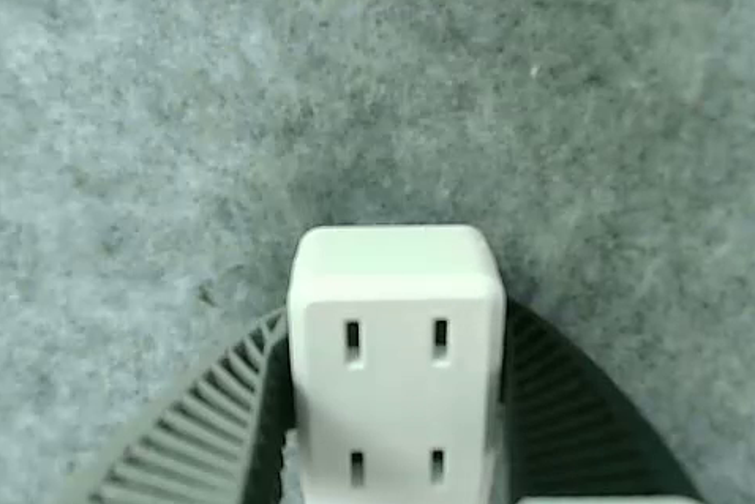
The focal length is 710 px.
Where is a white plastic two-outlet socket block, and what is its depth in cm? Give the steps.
Location: (395, 305)
Edge pixels: (296, 391), (496, 391)
Apparent size = 496 - 296 = 200 px
True size ≈ 2.8 cm
Distance from the camera = focal length × true size / apparent size = 710 × 2.8 / 200 = 9.9 cm
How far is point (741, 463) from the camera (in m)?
0.137
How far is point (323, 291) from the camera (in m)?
0.096
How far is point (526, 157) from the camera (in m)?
0.122
